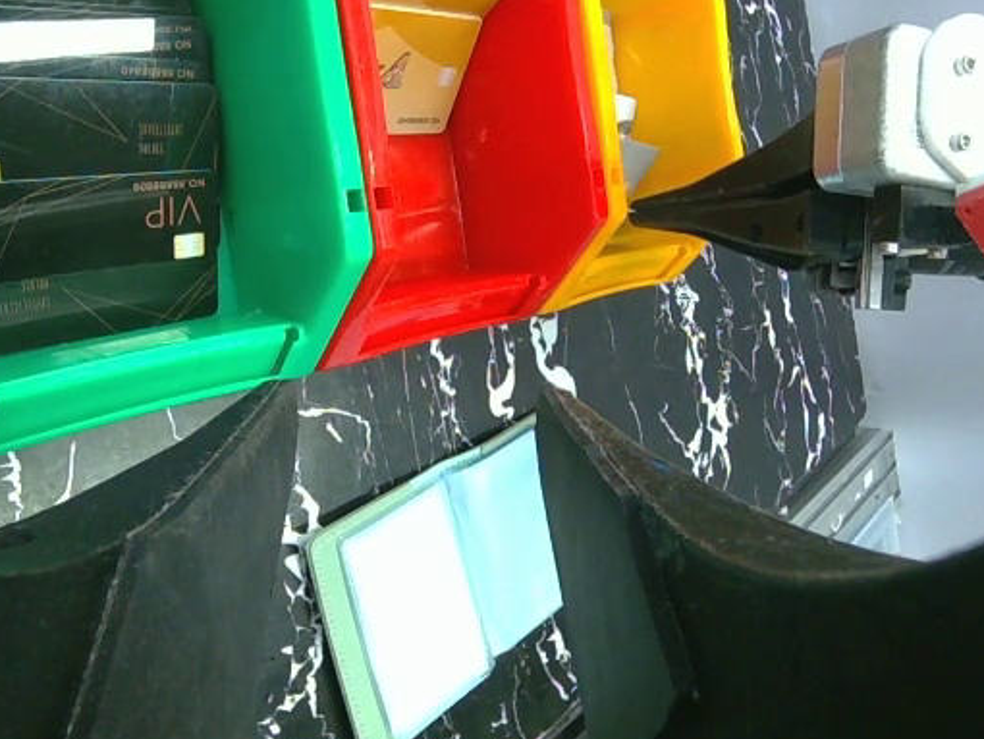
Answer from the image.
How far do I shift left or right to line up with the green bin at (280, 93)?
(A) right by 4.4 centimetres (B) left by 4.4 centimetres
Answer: (B)
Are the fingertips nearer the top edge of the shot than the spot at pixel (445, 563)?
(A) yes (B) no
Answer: (A)
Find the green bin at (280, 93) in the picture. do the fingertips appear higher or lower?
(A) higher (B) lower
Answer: (B)
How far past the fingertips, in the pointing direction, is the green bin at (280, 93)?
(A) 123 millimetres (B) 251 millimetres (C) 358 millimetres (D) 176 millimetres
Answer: (A)
